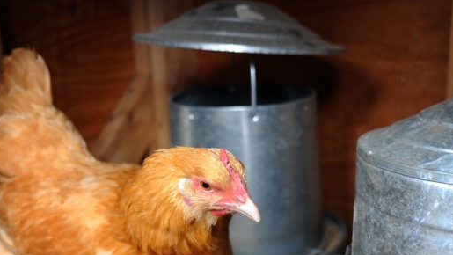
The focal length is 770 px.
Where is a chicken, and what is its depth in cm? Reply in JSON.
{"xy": [104, 234], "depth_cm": 98.1}
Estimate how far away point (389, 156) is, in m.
0.858
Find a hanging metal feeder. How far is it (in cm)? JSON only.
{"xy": [260, 147], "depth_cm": 114.7}
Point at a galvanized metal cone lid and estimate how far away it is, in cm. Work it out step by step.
Pixel: (239, 31)
Opposite edges: (135, 34), (343, 47)
Size in the image = sqrt((343 - 135)^2 + (47 - 34)^2) = 208 px
Real size ≈ 29.4 cm
Distance = focal length * real size / size in the image = 770 * 29.4 / 208 = 108.8 cm
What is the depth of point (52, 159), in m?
1.093
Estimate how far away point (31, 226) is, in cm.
103.8
